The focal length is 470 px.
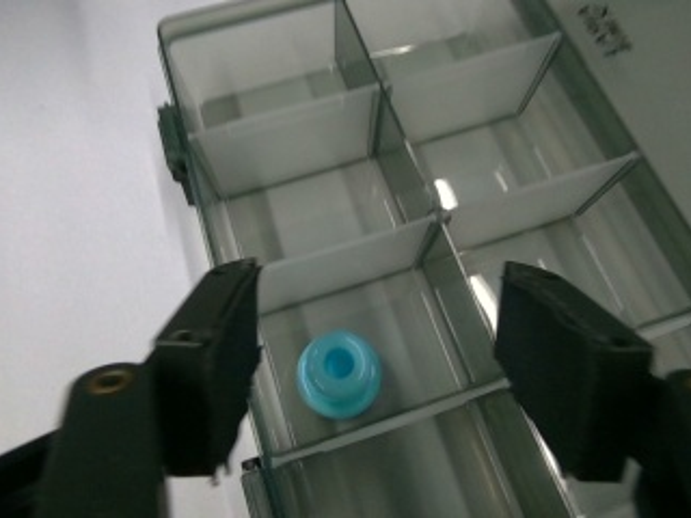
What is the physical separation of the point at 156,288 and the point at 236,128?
67mm

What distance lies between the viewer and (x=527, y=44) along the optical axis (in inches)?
6.07

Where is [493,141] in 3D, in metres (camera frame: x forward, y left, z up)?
(0.191, -0.059, 0.047)

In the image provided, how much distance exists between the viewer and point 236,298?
0.265 ft

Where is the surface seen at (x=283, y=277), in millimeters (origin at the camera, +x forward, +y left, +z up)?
(137, 18, -5)

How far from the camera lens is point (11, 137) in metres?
0.191

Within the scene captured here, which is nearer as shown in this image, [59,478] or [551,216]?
[59,478]

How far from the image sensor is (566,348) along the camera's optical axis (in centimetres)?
7.2

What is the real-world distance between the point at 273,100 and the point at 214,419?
0.517 feet

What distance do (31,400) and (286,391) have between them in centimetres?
8.7

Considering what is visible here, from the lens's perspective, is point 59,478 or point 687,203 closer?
point 59,478

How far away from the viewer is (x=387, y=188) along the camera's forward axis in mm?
183

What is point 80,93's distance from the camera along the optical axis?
7.84 inches

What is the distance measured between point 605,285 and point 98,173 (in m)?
0.198

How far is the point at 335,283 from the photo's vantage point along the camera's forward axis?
15.9 centimetres

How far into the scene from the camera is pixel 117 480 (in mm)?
47

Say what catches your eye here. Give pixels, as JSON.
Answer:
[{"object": "clear organizer box", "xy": [480, 206]}]
